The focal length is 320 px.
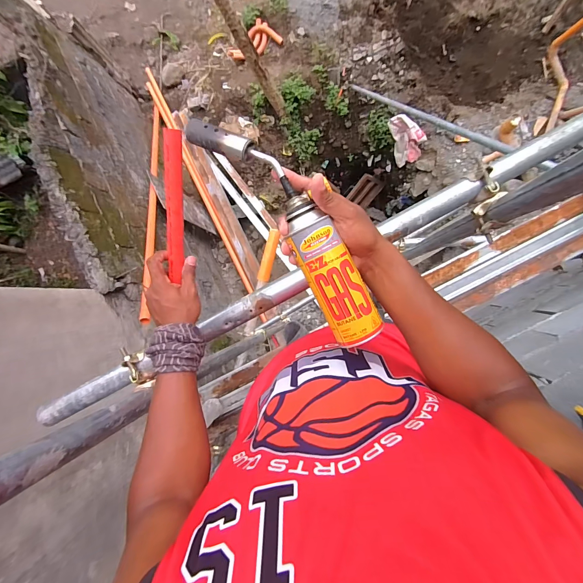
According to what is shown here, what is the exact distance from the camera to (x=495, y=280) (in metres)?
1.382

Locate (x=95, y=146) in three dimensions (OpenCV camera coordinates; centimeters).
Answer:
(-137.7, -103.0, 224.9)

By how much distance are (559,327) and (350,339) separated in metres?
1.245

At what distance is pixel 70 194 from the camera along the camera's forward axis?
1.773 metres

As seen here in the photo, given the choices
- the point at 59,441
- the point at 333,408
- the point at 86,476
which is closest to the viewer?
the point at 333,408

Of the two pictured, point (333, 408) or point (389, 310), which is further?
point (389, 310)

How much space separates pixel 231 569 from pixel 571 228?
6.032 feet

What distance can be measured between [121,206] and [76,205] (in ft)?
1.584

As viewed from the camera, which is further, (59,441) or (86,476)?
(86,476)

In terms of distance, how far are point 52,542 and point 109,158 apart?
230.3 cm

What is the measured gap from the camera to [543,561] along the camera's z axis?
6.14 inches

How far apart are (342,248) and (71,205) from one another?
1.886 meters

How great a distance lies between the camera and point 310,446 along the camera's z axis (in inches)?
10.71

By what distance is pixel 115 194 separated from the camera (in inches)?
87.86

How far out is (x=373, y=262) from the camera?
40.1 cm

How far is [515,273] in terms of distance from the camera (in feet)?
4.429

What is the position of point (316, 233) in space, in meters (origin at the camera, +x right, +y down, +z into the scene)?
(0.030, -0.068, 0.367)

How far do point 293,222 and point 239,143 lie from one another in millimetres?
120

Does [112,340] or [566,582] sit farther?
[112,340]

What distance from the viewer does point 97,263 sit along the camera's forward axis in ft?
5.690

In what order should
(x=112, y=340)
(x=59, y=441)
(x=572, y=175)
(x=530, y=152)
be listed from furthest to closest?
(x=112, y=340)
(x=530, y=152)
(x=59, y=441)
(x=572, y=175)

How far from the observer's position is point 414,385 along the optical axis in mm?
362

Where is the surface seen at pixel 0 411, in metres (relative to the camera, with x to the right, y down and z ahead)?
(-0.896, 0.367, 1.029)
